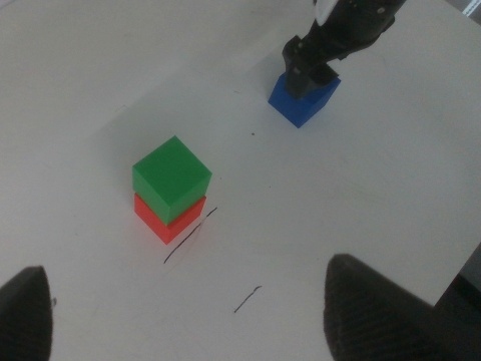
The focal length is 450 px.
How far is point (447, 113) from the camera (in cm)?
58.2
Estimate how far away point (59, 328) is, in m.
0.44
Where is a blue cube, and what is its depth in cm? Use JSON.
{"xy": [298, 109], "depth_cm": 53.5}
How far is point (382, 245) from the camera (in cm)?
49.4
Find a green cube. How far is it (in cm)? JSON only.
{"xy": [170, 174], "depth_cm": 37.7}
